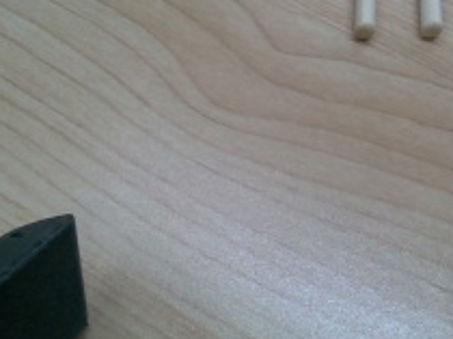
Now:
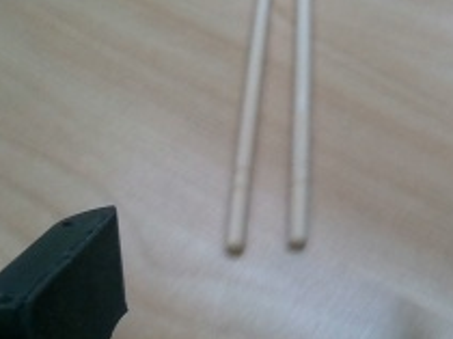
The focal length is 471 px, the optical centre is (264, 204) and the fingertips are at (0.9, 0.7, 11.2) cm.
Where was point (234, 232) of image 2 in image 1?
[363, 17]
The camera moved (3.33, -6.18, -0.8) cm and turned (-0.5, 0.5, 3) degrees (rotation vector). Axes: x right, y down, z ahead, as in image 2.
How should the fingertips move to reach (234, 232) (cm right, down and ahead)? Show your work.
Same point in image 1: (363, 17)
Lens distortion: small
Without the rotation = (363, 17) rotated by (0.5, -0.5, -3) degrees = (349, 8)
Parallax in y = 8 - 232 = -224 px
Pixels from centre = 8 - 204 = -196 px
Depth = (focal length · move down - pixels from centre · move ahead) / parallax = (471 · (-6.18) - (-196) · (-0.8)) / (-224) = (-2910.78 - 156.8) / (-224) = -3067.58 / (-224) = 13.7 cm
Right of the camera = (x - centre x) · depth / focal length = (234 - 264) · 13.7 / 471 = -0.9 cm
Down from the camera = (y - centre y) · depth / focal length = (232 - 204) · 13.7 / 471 = 0.8 cm
Offset = (right, down, depth) - fingertips = (-0.9, 0.8, 13.7) - (0.9, 0.7, 11.2) = (-1.8, 0.1, 2.5) cm
Would the fingertips close on that exact spot? no
